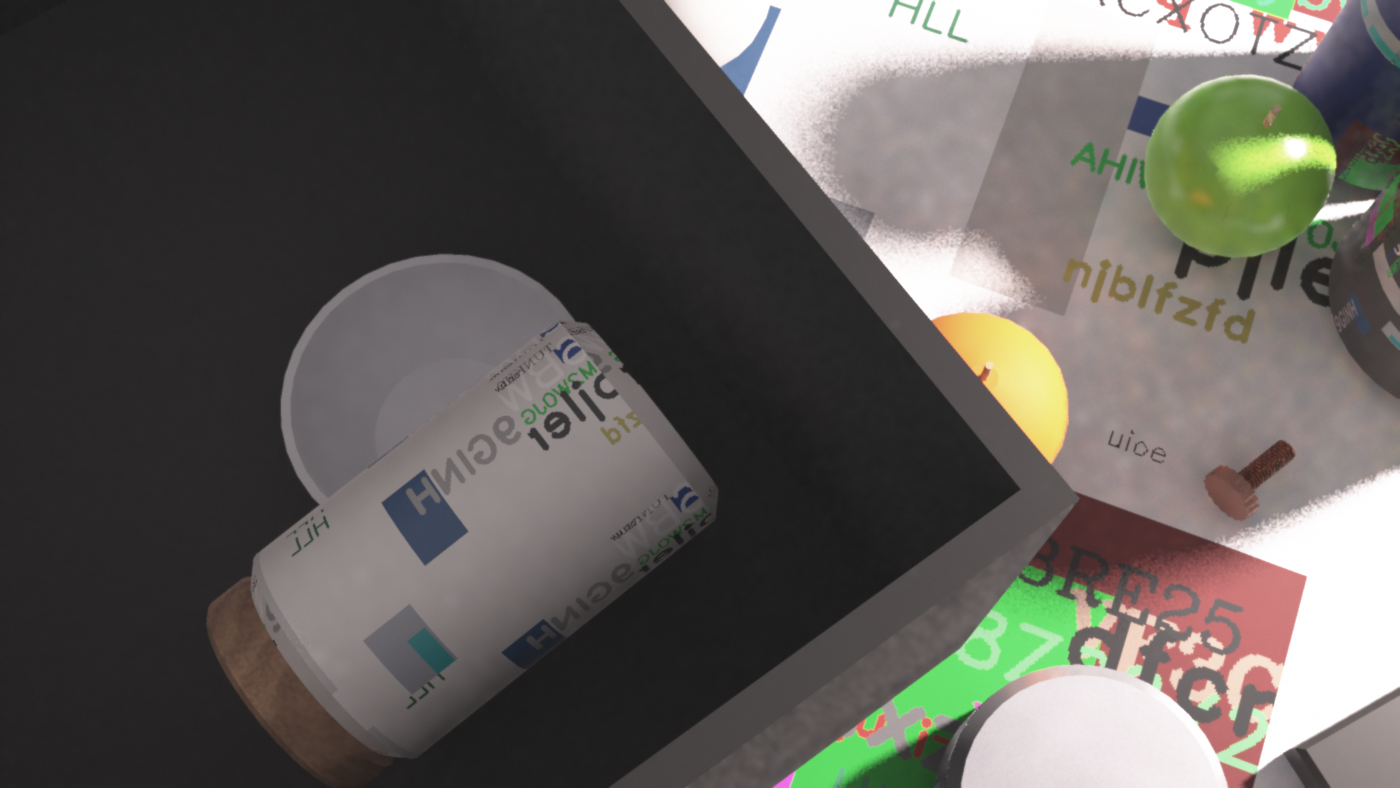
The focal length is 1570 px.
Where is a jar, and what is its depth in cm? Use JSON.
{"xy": [459, 558], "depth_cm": 41.0}
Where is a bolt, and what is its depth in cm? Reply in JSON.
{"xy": [1244, 482], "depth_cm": 51.4}
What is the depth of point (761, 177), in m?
0.38
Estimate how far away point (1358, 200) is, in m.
0.57
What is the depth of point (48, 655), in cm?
50.8
